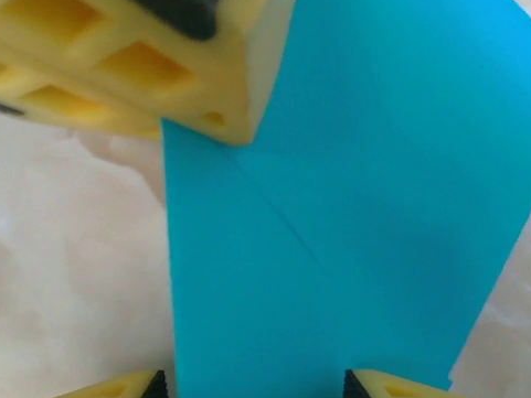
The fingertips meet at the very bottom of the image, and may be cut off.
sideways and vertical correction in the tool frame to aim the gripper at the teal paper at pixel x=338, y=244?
Move the gripper 2.1 cm right and 2.0 cm up.
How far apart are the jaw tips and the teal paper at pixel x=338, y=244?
4.1 cm away.
